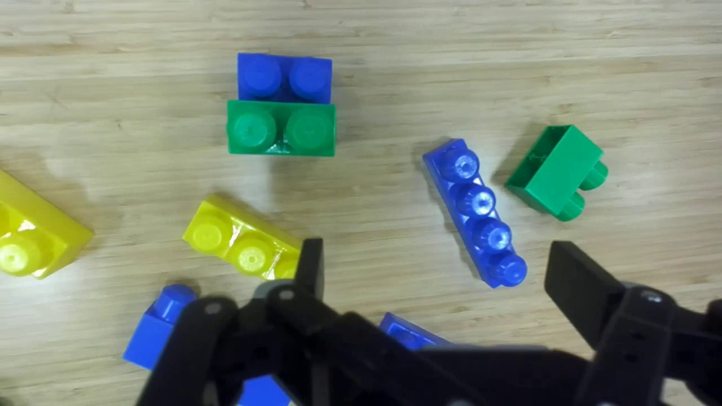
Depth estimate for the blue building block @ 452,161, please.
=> 0.306 m.
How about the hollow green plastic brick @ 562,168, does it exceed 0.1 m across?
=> No.
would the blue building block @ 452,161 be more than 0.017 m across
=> Yes.
